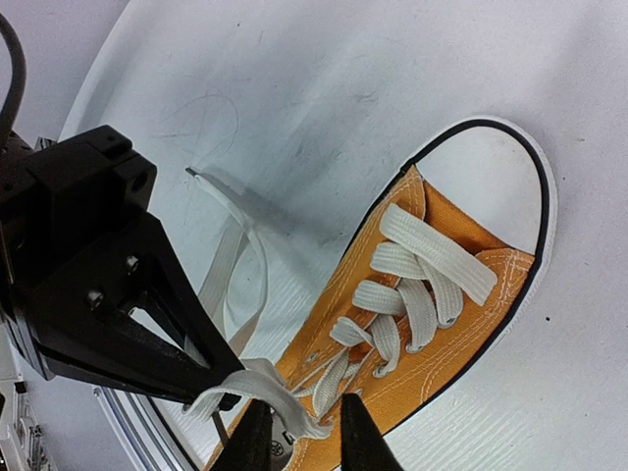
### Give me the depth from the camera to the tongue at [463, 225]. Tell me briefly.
Maybe 12.2 cm.

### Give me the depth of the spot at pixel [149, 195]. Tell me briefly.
Maybe 12.4 cm.

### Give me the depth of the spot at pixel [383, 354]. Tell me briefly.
Maybe 12.2 cm.

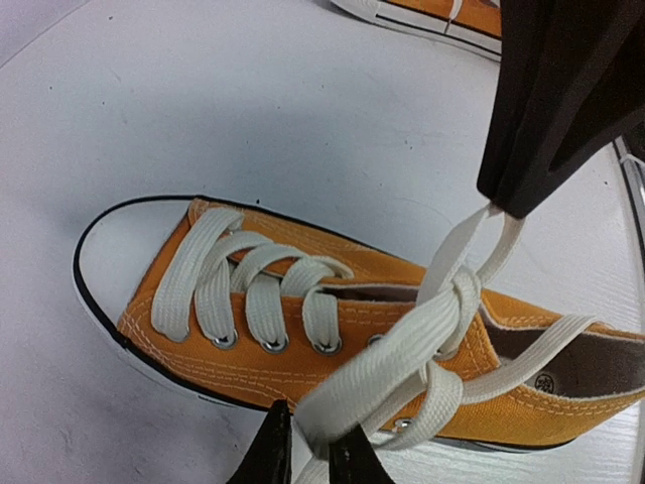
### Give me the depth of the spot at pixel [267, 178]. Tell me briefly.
Maybe 19.5 cm.

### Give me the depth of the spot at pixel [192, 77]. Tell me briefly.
Maybe 24.4 cm.

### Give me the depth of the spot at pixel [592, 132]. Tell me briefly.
Maybe 6.5 cm.

